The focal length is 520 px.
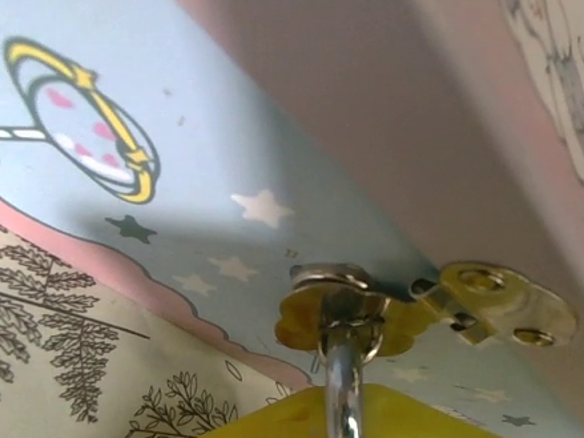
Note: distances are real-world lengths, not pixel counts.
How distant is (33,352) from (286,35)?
0.068 meters

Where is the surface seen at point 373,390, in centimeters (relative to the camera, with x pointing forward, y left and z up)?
(8.6, -1.4, -2.9)

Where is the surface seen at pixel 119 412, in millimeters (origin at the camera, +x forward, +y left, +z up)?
(89, 29, -32)

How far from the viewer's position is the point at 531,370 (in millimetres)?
70

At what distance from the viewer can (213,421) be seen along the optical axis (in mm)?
102

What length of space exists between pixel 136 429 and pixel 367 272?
55mm

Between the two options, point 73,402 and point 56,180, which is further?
point 73,402

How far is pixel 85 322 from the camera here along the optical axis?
8.8 cm

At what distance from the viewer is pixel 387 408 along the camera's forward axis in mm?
80

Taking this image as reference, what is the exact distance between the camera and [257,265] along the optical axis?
2.69 inches

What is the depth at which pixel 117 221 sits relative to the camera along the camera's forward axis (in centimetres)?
6.8

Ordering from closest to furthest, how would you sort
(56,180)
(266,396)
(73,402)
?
1. (56,180)
2. (73,402)
3. (266,396)

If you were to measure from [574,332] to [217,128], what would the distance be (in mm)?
45

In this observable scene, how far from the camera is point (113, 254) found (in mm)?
78

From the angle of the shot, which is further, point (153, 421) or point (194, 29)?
point (153, 421)

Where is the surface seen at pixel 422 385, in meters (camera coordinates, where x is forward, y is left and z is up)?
(0.090, -0.023, -0.030)

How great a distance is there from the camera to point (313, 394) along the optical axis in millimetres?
86

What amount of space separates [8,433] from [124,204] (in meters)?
0.040

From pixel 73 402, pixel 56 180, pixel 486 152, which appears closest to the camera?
pixel 486 152

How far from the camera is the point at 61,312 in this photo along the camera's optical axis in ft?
0.280

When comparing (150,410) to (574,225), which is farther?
(150,410)

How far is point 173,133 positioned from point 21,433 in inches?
2.18

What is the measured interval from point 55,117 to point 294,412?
0.054 metres
